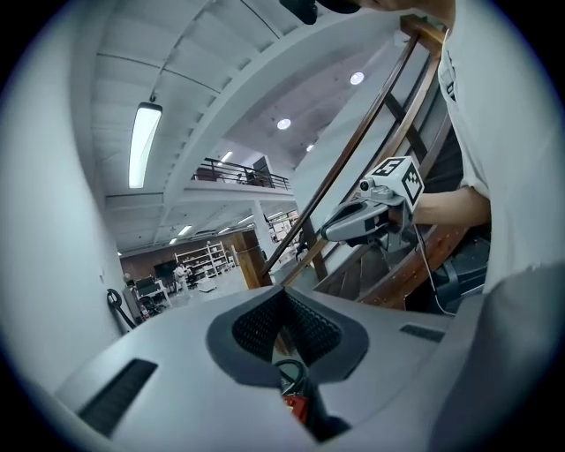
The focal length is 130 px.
Operator: delta depth the spot at (258, 160) vs the spot at (360, 159)? Tell me briefly.
Robot: It's 4.4 meters deeper.
Operator: Let me know the depth of the spot at (371, 137). Tell me briefly.
Robot: Roughly 1.5 meters from the viewpoint.
Operator: farther from camera: the spot at (208, 130) than the spot at (229, 266)? (Y/N)
Robot: N
Operator: Check whether the distance from the camera to the spot at (169, 195) is below 0.8 meters. (Y/N)
Robot: N
Operator: Give the depth of the spot at (252, 203) relative to the camera. Tell me briefly.
Robot: 4.1 meters or so.
Operator: Give me the direct distance from the spot at (229, 266) to the spot at (360, 159). Tell me briefly.
Robot: Approximately 5.9 meters.
